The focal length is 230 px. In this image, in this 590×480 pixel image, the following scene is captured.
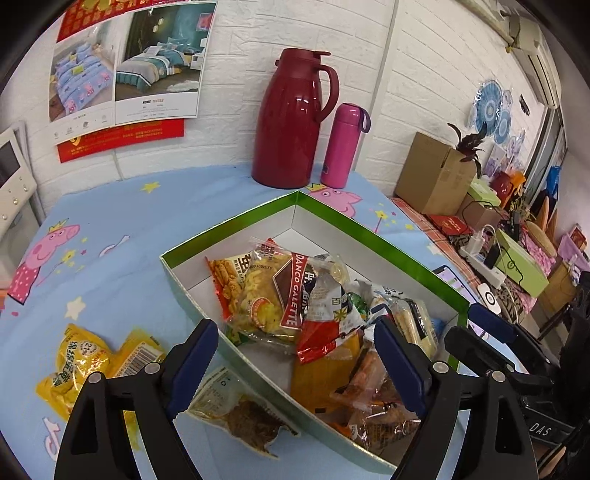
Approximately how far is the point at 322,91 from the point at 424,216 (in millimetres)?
497

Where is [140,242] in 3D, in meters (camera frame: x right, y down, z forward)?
(-0.236, -0.026, 0.287)

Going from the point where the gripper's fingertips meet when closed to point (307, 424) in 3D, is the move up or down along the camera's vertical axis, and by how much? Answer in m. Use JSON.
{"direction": "down", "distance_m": 0.086}

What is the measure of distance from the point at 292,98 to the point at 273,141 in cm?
9.7

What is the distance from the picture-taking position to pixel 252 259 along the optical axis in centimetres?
21.2

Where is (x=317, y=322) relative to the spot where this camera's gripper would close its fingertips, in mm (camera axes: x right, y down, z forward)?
(15, 7, 18)

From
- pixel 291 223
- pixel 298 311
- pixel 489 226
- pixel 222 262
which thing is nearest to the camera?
pixel 298 311

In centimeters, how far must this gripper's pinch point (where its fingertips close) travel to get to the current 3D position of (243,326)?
6.0

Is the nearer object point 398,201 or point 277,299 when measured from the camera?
point 277,299

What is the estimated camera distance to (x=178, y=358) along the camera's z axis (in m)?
0.076

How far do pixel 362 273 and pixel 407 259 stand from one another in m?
0.073

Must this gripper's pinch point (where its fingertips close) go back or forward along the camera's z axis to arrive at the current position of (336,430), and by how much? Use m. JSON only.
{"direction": "back", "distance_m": 0.020}

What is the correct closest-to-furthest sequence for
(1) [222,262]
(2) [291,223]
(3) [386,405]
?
(3) [386,405]
(1) [222,262]
(2) [291,223]

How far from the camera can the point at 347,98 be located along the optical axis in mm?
471

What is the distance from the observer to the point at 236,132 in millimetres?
460

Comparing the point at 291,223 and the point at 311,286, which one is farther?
the point at 291,223

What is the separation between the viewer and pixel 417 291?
10.13 inches

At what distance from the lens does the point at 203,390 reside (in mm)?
165

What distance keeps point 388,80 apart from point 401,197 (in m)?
0.417

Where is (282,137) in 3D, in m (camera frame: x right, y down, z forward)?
(-0.026, -0.237, 0.396)

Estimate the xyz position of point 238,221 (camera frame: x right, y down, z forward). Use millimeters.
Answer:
(-66, -44, 253)

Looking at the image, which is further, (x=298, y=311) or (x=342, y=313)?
(x=298, y=311)

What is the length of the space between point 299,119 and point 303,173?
0.396ft

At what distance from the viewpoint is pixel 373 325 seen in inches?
7.94

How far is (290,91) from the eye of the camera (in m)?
0.340

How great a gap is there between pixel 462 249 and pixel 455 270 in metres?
0.313

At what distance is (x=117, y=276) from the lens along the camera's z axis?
0.237m
